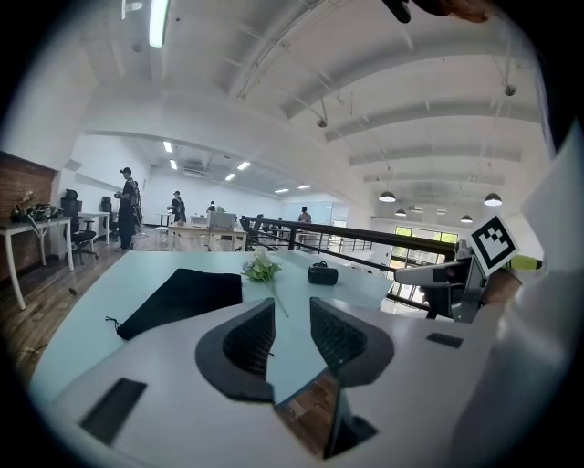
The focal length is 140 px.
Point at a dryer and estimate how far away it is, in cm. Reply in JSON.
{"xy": [321, 272], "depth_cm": 53.8}
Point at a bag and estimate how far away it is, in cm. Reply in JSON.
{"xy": [183, 295], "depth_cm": 28.9}
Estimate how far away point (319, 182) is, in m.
3.799
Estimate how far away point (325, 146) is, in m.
3.689
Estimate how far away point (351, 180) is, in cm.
496.7
